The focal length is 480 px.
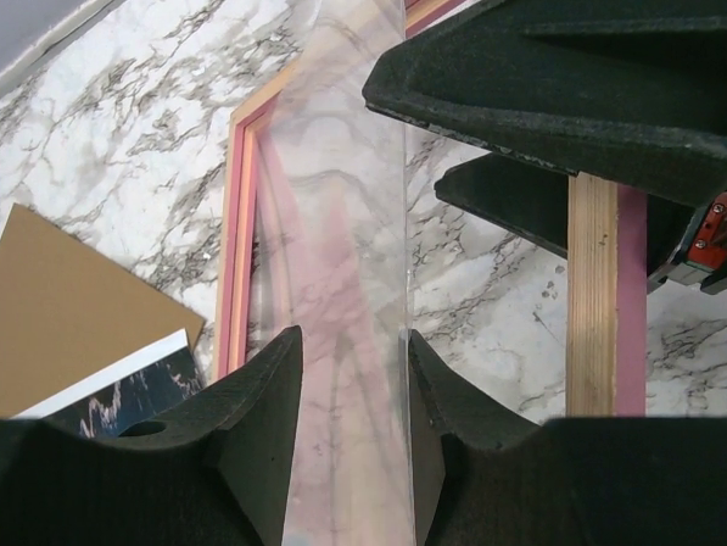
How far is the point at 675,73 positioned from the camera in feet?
0.288

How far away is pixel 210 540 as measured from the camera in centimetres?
6.7

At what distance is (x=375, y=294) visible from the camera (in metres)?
0.366

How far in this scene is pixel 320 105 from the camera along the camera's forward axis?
1.306 feet

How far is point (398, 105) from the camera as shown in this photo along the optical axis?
0.110 metres

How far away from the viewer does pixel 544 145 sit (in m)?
0.094

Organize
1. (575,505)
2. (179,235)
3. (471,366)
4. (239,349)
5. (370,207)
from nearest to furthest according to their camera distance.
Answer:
(575,505)
(471,366)
(370,207)
(239,349)
(179,235)

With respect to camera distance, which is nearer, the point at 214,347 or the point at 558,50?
the point at 558,50

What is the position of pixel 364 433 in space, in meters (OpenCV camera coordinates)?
(0.001, 0.121, 0.359)

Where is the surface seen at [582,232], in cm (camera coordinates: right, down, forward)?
(6.6, -1.2, 14.1)

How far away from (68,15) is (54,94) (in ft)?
0.306

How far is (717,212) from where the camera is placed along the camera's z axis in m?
0.113

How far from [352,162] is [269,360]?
0.293 meters

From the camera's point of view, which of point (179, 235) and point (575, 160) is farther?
point (179, 235)

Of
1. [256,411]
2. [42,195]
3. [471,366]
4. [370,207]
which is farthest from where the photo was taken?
[42,195]

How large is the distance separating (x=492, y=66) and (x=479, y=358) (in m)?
0.258

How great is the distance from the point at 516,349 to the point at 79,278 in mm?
436

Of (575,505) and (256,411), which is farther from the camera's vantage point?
(256,411)

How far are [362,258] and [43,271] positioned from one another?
37.5 centimetres

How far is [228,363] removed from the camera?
1.322 feet

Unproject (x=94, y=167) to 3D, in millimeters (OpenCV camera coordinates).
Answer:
(-282, -110, 503)

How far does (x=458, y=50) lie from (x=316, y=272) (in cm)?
29.2

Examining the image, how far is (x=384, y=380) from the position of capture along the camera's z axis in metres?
0.358
